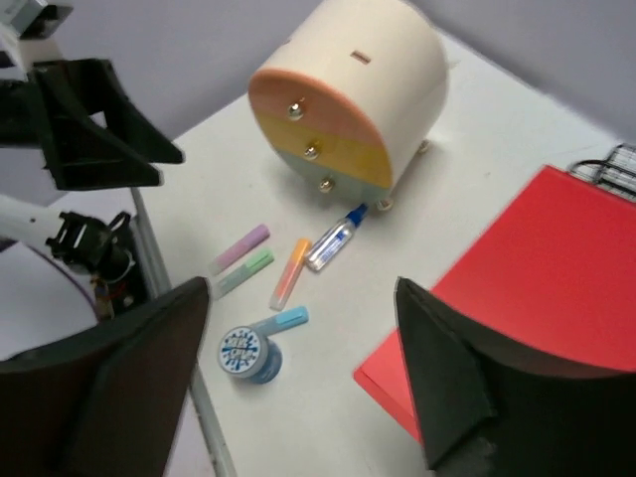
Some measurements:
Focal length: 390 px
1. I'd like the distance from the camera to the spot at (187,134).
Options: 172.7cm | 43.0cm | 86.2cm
86.2cm
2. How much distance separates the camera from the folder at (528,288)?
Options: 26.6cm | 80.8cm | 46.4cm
26.6cm
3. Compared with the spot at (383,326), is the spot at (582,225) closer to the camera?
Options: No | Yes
Yes
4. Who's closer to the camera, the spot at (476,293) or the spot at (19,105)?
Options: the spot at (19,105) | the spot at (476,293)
the spot at (476,293)
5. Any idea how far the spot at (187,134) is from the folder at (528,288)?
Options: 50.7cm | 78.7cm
78.7cm
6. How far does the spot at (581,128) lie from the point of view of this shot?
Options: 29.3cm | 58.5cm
58.5cm
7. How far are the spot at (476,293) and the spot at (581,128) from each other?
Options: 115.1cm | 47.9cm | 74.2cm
47.9cm
